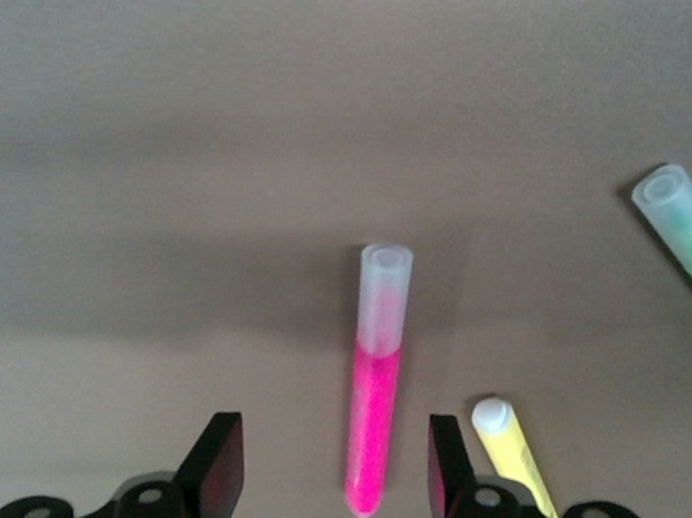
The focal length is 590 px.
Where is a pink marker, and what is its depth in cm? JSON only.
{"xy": [377, 384], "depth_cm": 20.5}
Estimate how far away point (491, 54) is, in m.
0.151
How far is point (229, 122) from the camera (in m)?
0.162
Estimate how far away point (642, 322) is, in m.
0.203
